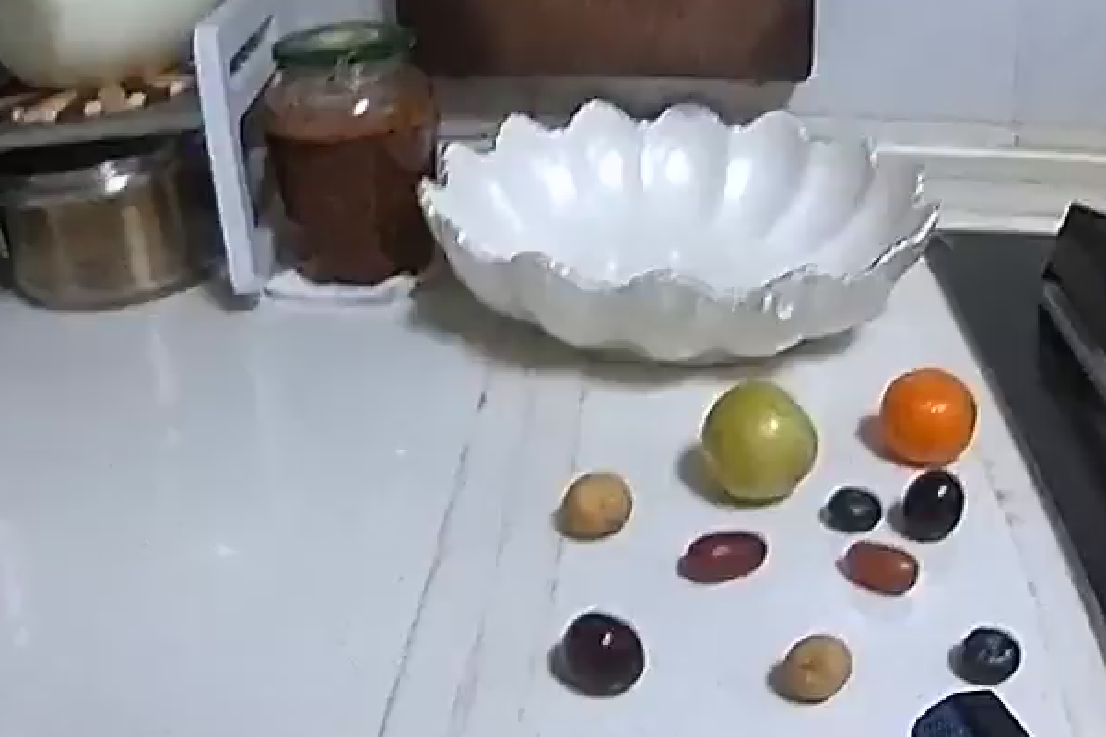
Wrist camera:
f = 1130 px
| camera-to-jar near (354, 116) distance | 61.9cm |
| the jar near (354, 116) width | 9.4cm |
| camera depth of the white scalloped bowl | 68.5cm |
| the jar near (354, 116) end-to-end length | 15.3cm |
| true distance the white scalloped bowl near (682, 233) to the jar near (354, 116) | 21.6cm |
